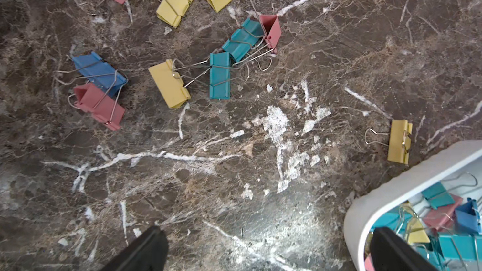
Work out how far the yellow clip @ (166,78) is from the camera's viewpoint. 25.4 cm
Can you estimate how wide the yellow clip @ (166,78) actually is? 2.8 cm
